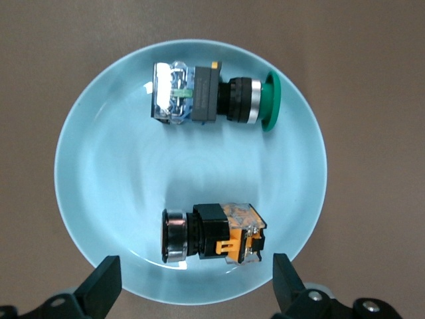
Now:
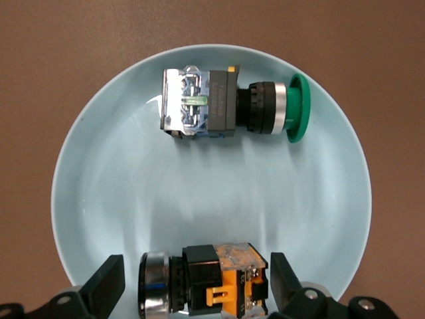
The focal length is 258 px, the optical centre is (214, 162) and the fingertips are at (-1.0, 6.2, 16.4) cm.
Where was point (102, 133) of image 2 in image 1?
[97, 116]
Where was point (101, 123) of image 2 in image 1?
[97, 107]
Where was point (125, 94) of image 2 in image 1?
[118, 81]
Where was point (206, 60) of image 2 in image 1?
[192, 53]
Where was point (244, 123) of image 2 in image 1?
[224, 113]
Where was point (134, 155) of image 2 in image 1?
[127, 135]
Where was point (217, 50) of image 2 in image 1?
[202, 45]
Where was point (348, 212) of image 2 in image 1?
[308, 190]
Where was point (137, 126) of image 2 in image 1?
[129, 110]
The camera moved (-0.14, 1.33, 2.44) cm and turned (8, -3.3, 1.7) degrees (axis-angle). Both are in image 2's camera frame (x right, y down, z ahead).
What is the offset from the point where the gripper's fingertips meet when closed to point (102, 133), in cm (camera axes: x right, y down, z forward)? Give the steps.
Match in image 1: (97, 116)
Lens distortion: small
With the camera's turn undone = (97, 116) rotated by (-8, 3.3, -1.7) degrees = (115, 156)
Disparity in y = 156 − 133 = 23 px
Pixels from centre = 156 − 162 = -6 px
Depth = (focal length × move down − pixels from centre × move ahead) / disparity = (258 × 1.33 − (-6) × 2.44) / 23 = (343.14 − (-14.64)) / 23 = 357.78 / 23 = 15.6 cm
Right of the camera = (x − centre x) × depth / focal length = (102 − 214) × 15.6 / 258 = -6.8 cm
Down from the camera = (y − centre y) × depth / focal length = (133 − 162) × 15.6 / 258 = -1.8 cm
From the fingertips = (right, down, depth) − fingertips = (-6.8, -1.8, 15.6) − (-1.0, 6.2, 16.4) = (-5.8, -8.0, -0.8) cm
If I closed now, would that point be between the fingertips? no
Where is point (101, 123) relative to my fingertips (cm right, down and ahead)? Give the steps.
Match in image 1: (97, 107)
Lens distortion: small
With the camera's turn undone = (97, 107) rotated by (-8, 3.3, -1.7) degrees = (115, 148)
Disparity in y = 148 − 123 = 25 px
Pixels from centre = 148 − 162 = -14 px
Depth = (focal length × move down − pixels from centre × move ahead) / disparity = (258 × 1.33 − (-14) × 2.44) / 25 = (343.14 − (-34.16)) / 25 = 377.3 / 25 = 15.1 cm
Right of the camera = (x − centre x) × depth / focal length = (101 − 214) × 15.1 / 258 = -6.6 cm
Down from the camera = (y − centre y) × depth / focal length = (123 − 162) × 15.1 / 258 = -2.3 cm
From the fingertips = (right, down, depth) − fingertips = (-6.6, -2.3, 15.1) − (-1.0, 6.2, 16.4) = (-5.6, -8.5, -1.3) cm
If I closed now, would that point be between the fingertips? no
